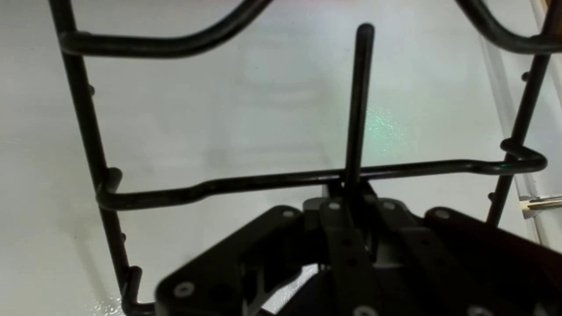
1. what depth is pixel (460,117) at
14.1 inches
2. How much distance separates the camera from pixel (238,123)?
12.0 inches
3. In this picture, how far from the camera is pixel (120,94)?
11.2 inches
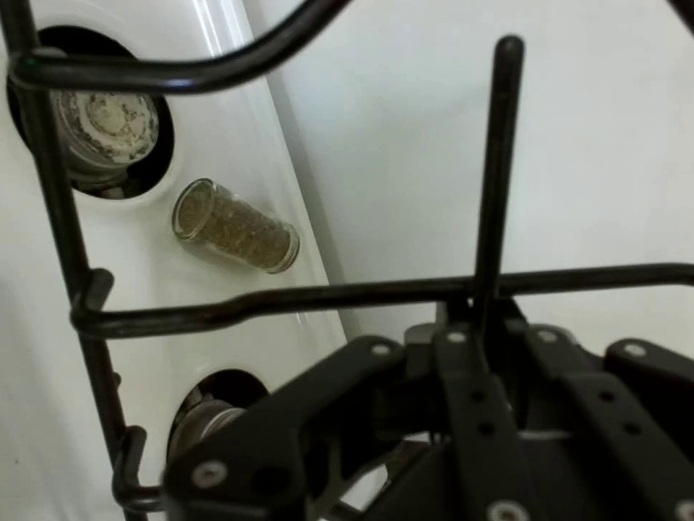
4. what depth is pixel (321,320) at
18.2 inches
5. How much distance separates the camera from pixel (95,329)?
5.3 inches
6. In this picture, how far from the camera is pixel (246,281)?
15.8 inches
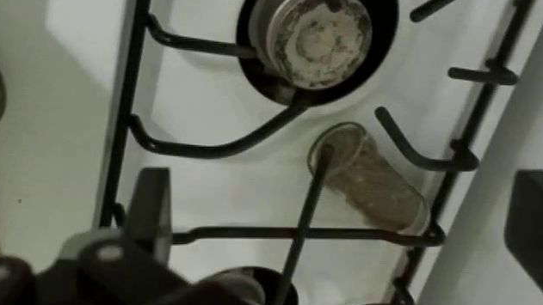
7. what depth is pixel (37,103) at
12.0 inches
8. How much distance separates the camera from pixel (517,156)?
17.7 inches
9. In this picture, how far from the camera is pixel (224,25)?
13.5 inches
